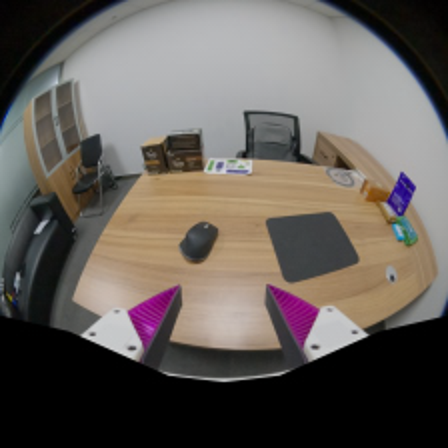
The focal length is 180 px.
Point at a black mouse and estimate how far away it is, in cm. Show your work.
Location: (199, 241)
Edge pixels: (186, 235), (210, 247)
Span in the image = √((210 − 186)² + (247 − 235)²) = 27 px
Physical span ≈ 6.2 cm
Distance from the camera = focal length × physical span / span in the image = 180 × 6.2 / 27 = 41.3 cm
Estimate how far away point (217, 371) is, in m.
0.740
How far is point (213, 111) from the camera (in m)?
1.551
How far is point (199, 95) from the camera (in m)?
1.422
